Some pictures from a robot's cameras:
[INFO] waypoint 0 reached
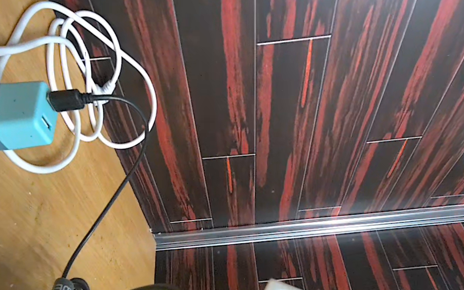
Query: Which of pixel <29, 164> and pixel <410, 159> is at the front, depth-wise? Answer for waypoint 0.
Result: pixel <29, 164>
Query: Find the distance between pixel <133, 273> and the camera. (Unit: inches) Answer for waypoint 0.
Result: 24.7 inches
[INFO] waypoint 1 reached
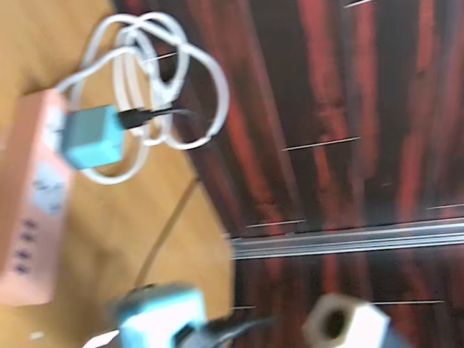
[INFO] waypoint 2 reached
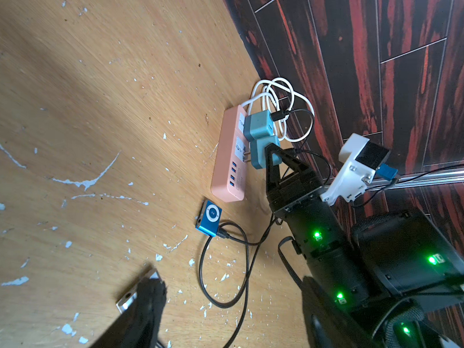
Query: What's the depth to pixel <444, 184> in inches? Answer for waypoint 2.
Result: 28.2 inches
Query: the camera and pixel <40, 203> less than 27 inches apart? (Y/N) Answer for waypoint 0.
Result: Y
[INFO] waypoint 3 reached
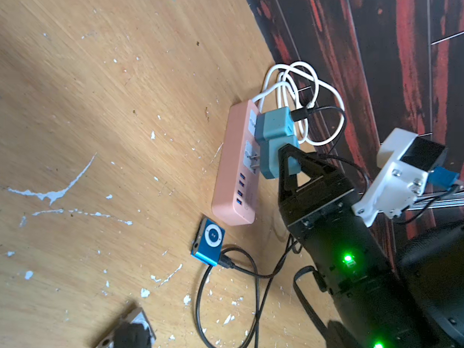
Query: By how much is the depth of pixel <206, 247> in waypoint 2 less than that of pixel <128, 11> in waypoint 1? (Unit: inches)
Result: 10.5 inches
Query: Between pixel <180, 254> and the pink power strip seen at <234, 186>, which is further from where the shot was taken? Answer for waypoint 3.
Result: the pink power strip seen at <234, 186>
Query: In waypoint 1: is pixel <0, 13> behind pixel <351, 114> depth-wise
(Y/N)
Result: N
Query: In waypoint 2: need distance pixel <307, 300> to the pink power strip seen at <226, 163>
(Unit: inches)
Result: 8.9 inches
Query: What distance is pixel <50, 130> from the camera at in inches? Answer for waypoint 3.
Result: 6.7 inches
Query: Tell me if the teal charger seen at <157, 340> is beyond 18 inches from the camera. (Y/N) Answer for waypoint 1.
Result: N
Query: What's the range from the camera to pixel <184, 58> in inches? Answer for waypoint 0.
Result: 21.6 inches
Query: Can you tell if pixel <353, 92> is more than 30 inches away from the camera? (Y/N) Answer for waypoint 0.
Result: N
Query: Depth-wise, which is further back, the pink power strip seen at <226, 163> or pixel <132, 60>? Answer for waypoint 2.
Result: the pink power strip seen at <226, 163>
